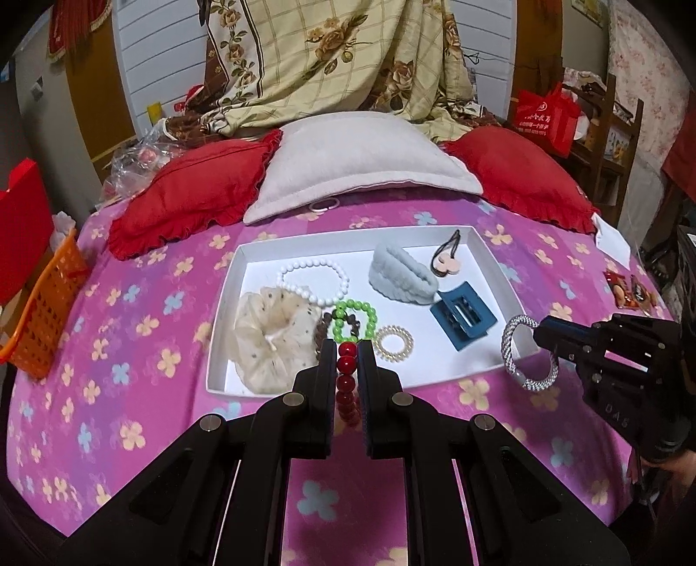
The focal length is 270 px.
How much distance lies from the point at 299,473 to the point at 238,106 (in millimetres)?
956

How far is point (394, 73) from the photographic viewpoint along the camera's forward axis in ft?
2.302

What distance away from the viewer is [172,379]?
0.252m

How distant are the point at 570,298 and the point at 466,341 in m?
0.213

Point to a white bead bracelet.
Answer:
(313, 278)

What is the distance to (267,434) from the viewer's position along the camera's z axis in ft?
0.203

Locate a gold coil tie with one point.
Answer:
(394, 341)

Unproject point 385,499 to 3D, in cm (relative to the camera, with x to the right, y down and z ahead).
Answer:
(3.5, 18.3, 17.3)

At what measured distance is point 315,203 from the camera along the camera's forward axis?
45.9 cm

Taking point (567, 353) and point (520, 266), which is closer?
point (567, 353)

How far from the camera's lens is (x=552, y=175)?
403mm

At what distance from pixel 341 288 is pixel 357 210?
0.590 ft

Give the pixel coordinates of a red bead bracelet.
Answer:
(346,383)

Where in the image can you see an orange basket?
(43, 312)

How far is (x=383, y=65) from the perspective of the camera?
694 mm

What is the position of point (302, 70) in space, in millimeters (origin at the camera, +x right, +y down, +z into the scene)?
(-139, -714, 675)

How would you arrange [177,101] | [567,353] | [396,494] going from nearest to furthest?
1. [567,353]
2. [396,494]
3. [177,101]

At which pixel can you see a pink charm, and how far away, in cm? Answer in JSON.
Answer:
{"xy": [445, 258], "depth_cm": 34.5}

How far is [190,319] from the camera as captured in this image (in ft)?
1.009

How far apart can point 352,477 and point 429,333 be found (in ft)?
0.554

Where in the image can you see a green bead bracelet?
[354,321]

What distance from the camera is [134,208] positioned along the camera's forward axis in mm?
432

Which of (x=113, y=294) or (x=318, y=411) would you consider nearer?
(x=318, y=411)
